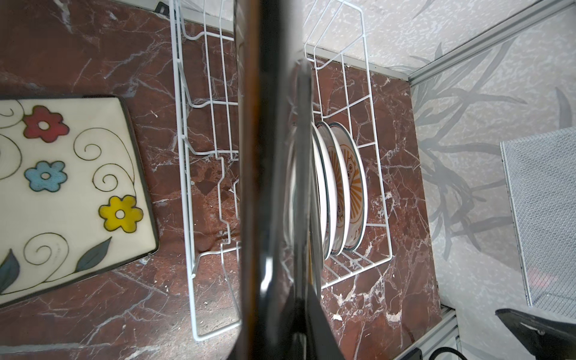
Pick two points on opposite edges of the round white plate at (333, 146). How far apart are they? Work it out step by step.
Real span ≈ 14.8 cm
Edge pixels: (329, 126), (343, 246)
Span in pixels = √((343 - 329)² + (246 - 126)²) = 121 px
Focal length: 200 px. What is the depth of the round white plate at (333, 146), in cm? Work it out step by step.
Distance from the camera = focal length · real span / span in pixels = 200 · 14.8 / 121 = 24.5 cm
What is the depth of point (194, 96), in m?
0.341
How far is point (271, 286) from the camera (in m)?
0.061
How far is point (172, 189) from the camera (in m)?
0.313
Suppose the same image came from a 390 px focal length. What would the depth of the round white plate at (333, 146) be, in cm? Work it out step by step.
Distance from the camera = focal length · real span / span in pixels = 390 · 14.8 / 121 = 47.7 cm
